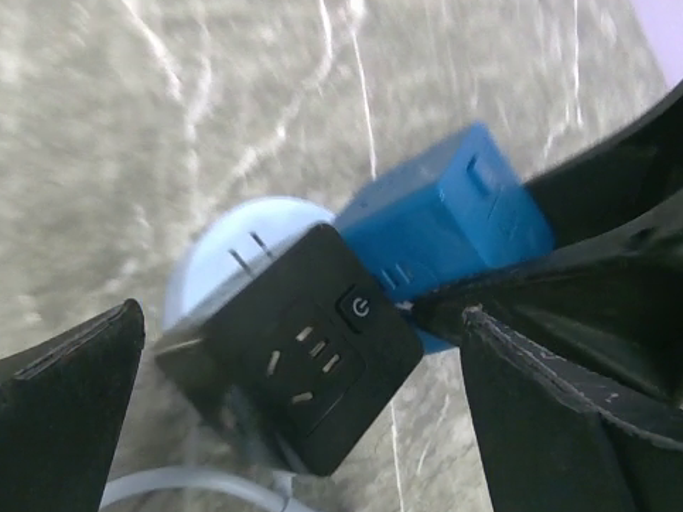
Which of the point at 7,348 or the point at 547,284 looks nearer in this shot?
the point at 547,284

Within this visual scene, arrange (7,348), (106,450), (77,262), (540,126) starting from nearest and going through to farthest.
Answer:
(106,450), (7,348), (77,262), (540,126)

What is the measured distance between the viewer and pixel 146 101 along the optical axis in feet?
0.832

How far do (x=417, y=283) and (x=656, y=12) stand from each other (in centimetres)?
54.8

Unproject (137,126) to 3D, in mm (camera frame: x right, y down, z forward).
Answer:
(-93, -59, 248)

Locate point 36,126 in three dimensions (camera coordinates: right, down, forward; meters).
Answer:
(-0.127, -0.054, 0.224)

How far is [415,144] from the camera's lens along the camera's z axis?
1.120ft

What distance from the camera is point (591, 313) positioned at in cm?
15.7

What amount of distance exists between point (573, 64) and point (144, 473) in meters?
0.449

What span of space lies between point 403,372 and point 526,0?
39.3 cm

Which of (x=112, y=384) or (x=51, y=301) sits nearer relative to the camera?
(x=112, y=384)

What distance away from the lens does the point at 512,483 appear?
0.110m

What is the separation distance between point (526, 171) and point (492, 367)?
0.302m

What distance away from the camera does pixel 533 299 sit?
164 mm

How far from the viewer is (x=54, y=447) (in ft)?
0.327

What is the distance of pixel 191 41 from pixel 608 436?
0.868 feet

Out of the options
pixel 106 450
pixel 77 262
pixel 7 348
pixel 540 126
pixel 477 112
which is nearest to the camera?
pixel 106 450

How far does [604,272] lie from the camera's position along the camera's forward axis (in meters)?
0.145

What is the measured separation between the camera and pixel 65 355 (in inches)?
4.08

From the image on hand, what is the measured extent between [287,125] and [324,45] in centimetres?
6.3

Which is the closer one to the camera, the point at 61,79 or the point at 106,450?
the point at 106,450

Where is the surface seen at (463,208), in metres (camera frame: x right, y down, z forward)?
(0.038, -0.015, 0.173)

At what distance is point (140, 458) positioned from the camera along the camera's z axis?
0.701 feet
